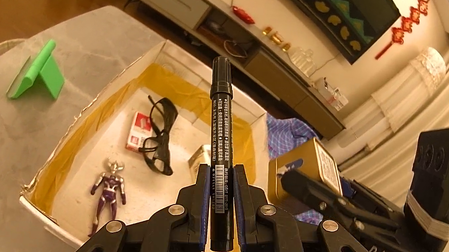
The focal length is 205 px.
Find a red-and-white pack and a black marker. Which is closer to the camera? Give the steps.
Red-and-white pack: at (138, 130), depth ≈ 30.3 cm
Black marker: at (221, 130), depth ≈ 12.7 cm
Compare the depths: 12.7 < 30.3
Closer: black marker
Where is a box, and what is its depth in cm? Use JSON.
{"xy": [80, 162], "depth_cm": 21.2}
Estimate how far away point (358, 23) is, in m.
1.371
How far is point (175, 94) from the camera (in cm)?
37.2
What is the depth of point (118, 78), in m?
0.201
